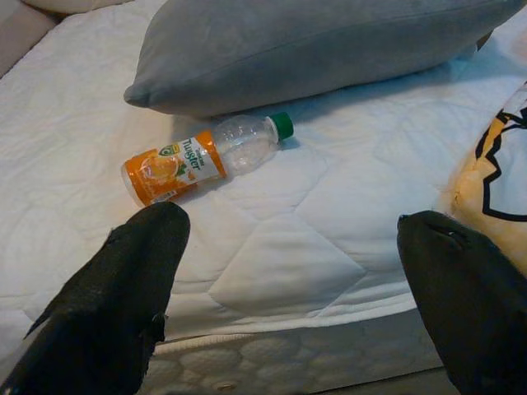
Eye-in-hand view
The span of the bottle from edge to edge is 0.05 metres.
In real life, the bottle is about 0.19 metres long.
The actual distance between the grey fabric at pixel (216, 57) and the bottle at pixel (231, 150) is close to 0.10 metres.
